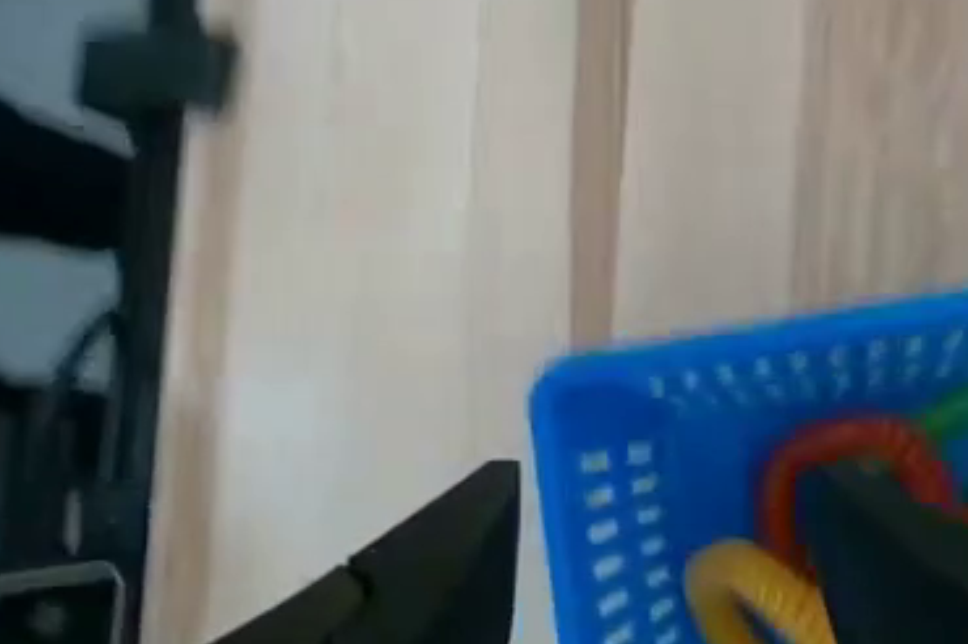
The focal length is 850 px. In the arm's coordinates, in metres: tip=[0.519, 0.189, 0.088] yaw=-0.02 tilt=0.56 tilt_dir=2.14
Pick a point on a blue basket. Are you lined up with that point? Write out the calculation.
Blue basket: pixel (665, 420)
Going straight down, the gripper lands at: (769, 466)
Error right in the picture: about -0.023 m
Error up in the picture: about 0.011 m
Picture right, in the arm's axes = (cos(yaw), sin(yaw)) = (cos(-0.02), sin(-0.02)) = (1.000, -0.020)
Picture up, in the arm's axes = (-sin(yaw), cos(yaw)) = (0.020, 1.000)
Move = error right * picture right + error up * picture up = -0.023 * (1.000, -0.020) + 0.011 * (0.020, 1.000) = (-0.023, 0.011) m
New position = tip + move = (0.519, 0.189) + (-0.023, 0.011) = (0.496, 0.200) m
Length of the move = sqrt((-0.023)^2 + 0.011^2) = 0.025 m
Lined up (within 0.02 m)? 0.025 >= 0.02, so no
